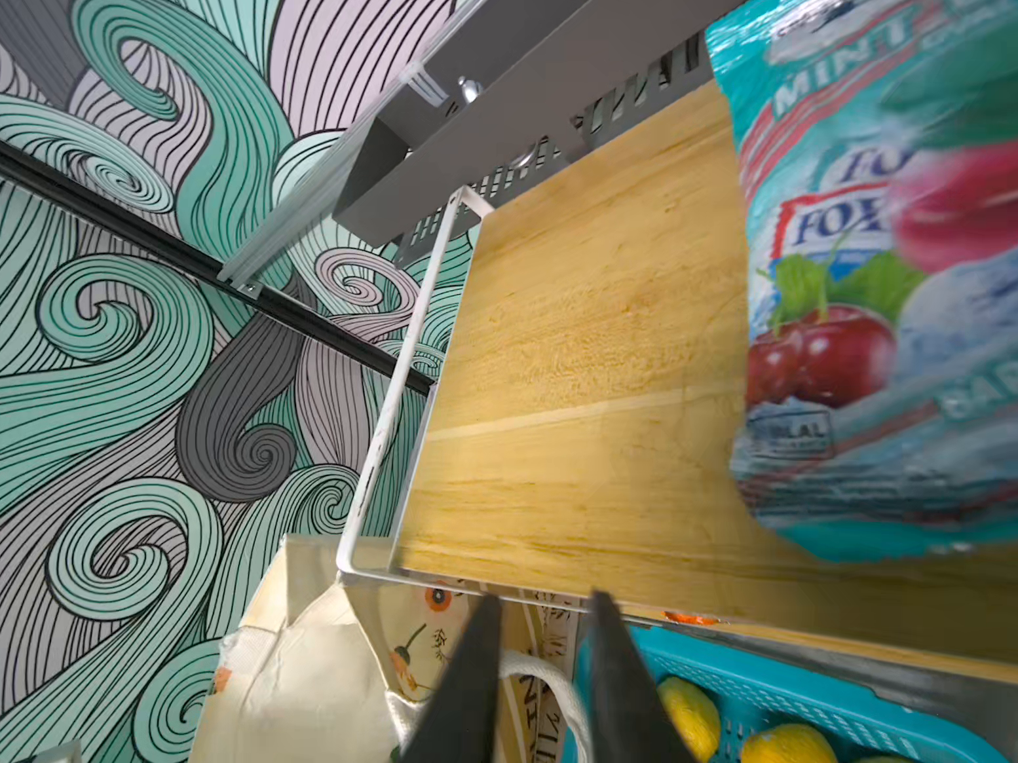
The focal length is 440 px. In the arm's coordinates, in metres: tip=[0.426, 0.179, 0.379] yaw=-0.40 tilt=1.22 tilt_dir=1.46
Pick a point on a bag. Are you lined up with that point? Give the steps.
Bag: at (941, 112)
Going straight down, the gripper lands at: (811, 682)
Error right in the picture ≈ 0.103 m
Error up in the picture ≈ 0.071 m
Picture right, in the arm's axes = (cos(yaw), sin(yaw)) = (cos(-0.40), sin(-0.40)) = (0.921, -0.389)
Picture up, in the arm's axes = (-sin(yaw), cos(yaw)) = (0.389, 0.921)
Move = error right * picture right + error up * picture up = 0.103 * (0.921, -0.389) + 0.071 * (0.389, 0.921) = (0.122, 0.025) m
Goal = tip + move = (0.426, 0.179) + (0.122, 0.025) = (0.548, 0.204) m
Distance to move = sqrt(0.122^2 + 0.025^2) = 0.125 m
Lined up (within 0.02 m)? 0.125 >= 0.02, so no
